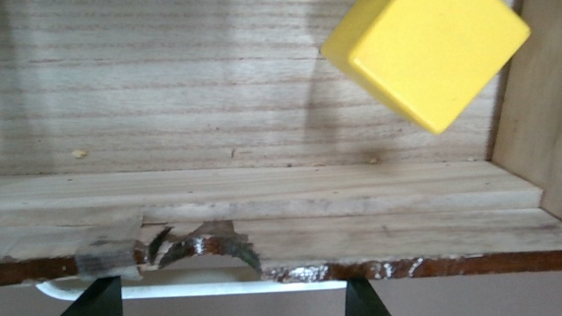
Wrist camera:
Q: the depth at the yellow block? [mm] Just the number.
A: 134
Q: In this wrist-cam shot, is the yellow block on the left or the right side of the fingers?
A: right
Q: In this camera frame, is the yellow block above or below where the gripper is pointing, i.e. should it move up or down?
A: up
